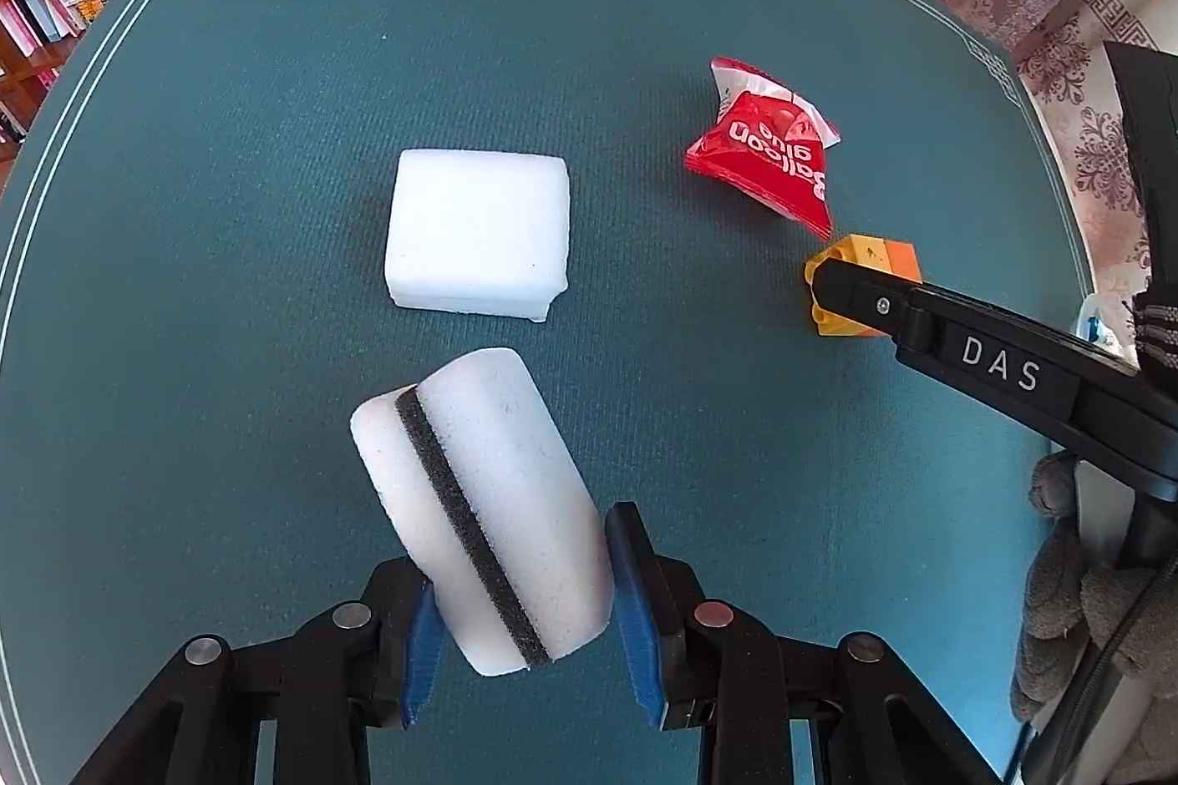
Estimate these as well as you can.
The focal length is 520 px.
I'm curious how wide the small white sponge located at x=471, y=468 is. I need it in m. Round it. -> 0.04 m
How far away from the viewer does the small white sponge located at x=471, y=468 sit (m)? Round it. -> 0.10 m
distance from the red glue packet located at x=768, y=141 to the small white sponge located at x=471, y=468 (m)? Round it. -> 0.16 m
